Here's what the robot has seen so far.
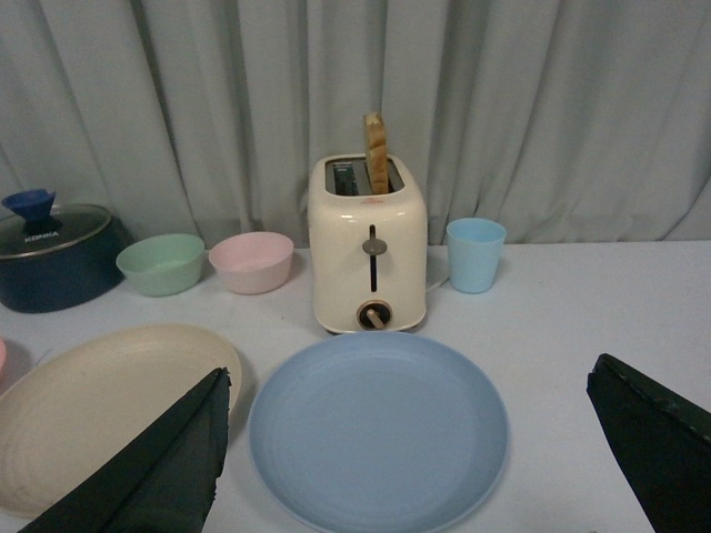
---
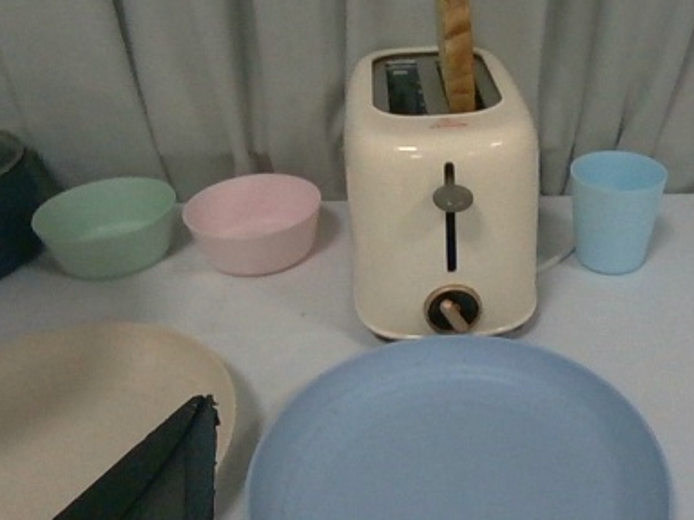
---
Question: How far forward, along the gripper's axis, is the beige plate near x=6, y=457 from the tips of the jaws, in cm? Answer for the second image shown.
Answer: roughly 22.7 cm

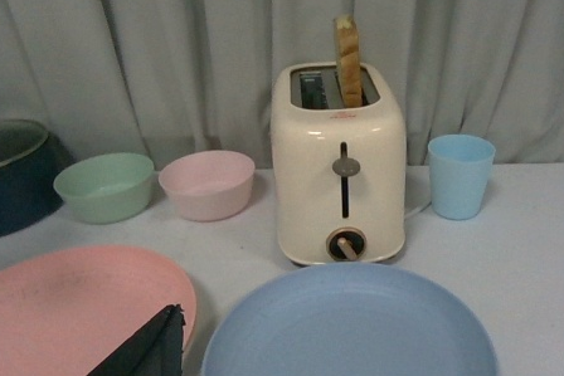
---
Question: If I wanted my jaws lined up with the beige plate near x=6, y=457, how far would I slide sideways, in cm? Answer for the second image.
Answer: 25.7 cm to the left

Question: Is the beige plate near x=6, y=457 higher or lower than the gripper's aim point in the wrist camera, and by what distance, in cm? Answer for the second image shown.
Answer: 25.6 cm down

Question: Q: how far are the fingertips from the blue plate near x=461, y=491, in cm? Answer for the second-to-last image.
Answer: roughly 32.0 cm

